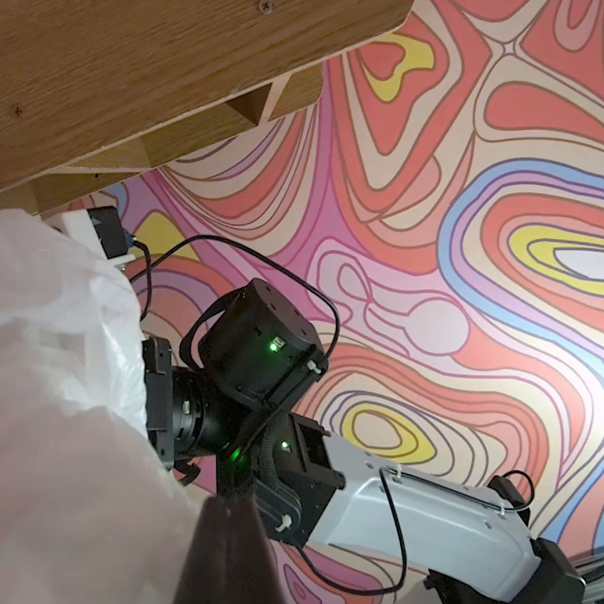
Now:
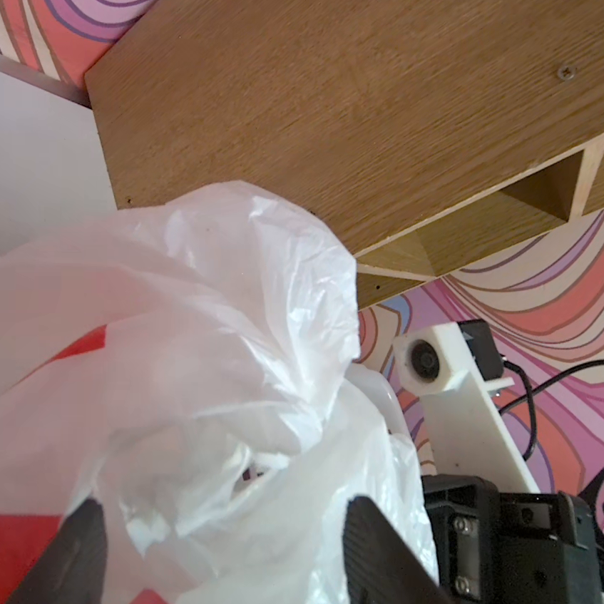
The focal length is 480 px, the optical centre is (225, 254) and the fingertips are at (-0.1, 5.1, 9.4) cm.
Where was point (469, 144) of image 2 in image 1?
[182, 60]
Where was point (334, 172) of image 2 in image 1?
[43, 65]
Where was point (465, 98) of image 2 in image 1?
[181, 8]
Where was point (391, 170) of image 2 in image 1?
[107, 73]
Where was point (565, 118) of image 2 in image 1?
[262, 51]
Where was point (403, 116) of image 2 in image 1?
[121, 14]
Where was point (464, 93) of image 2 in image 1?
[181, 3]
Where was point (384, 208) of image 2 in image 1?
[98, 115]
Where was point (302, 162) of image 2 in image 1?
[3, 45]
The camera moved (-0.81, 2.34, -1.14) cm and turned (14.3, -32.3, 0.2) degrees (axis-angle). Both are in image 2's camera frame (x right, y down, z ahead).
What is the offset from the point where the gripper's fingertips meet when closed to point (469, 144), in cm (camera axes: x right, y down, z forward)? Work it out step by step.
Match in image 1: (182, 60)
Lens distortion: small, but non-square pixels can throw off triangulation
Estimated depth: about 27.1 cm
Right of the camera: about 13.8 cm
Down from the camera: about -5.8 cm
From the fingertips = (right, down, depth) - fingertips = (13.8, -5.8, 27.1) - (-0.1, 5.1, 9.4) = (13.9, -10.9, 17.7) cm
Would the fingertips close on that exact spot? no
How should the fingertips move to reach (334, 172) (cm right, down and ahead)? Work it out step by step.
Match in image 1: (43, 65)
Lens distortion: small, but non-square pixels can throw off triangulation
Estimated depth: about 31.5 cm
Right of the camera: about 7.2 cm
Down from the camera: about -5.0 cm
From the fingertips = (right, down, depth) - fingertips = (7.2, -5.0, 31.5) - (-0.1, 5.1, 9.4) = (7.3, -10.1, 22.1) cm
Would the fingertips close on that exact spot? no
